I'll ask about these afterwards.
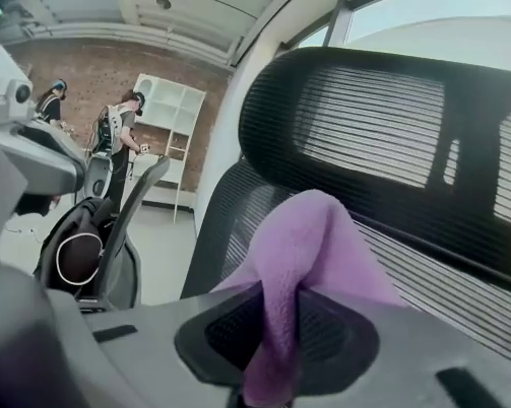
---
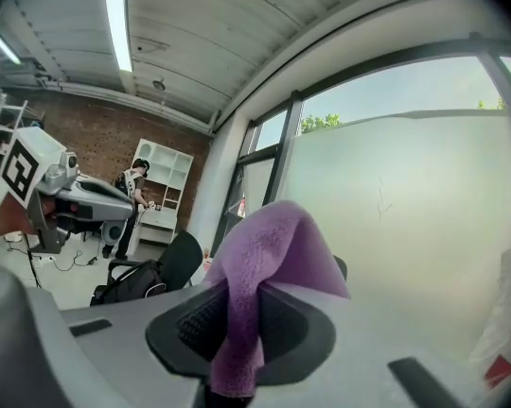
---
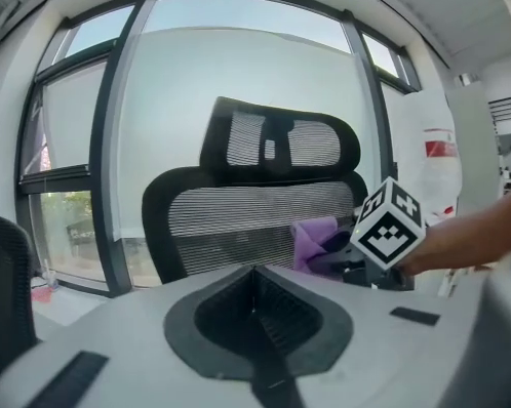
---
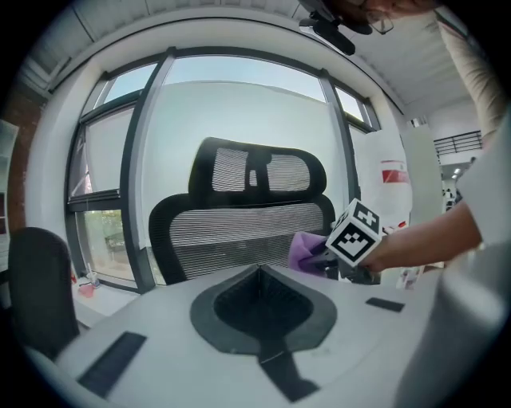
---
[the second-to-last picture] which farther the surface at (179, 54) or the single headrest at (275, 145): The surface at (179, 54).
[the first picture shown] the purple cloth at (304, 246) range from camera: 9.7cm.
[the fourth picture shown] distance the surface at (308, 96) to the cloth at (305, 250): 133.4cm.
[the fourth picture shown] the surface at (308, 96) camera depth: 86.6cm.
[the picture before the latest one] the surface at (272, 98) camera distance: 72.9cm.
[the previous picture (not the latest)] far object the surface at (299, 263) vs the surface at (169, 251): The surface at (299, 263).
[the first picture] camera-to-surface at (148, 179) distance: 28.6cm.
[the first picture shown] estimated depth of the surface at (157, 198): 237.8cm.
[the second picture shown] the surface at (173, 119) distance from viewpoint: 228.3cm.
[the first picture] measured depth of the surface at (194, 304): 6.8cm.
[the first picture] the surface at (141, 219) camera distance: 188.2cm.
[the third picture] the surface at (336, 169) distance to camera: 34.2cm.
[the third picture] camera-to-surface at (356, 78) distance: 80.5cm.
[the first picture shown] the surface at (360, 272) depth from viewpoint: 8.4cm.
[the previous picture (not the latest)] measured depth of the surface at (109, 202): 59.4cm.
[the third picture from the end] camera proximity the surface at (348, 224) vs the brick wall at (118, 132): The surface at (348, 224).
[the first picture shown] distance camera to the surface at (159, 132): 204.2cm.
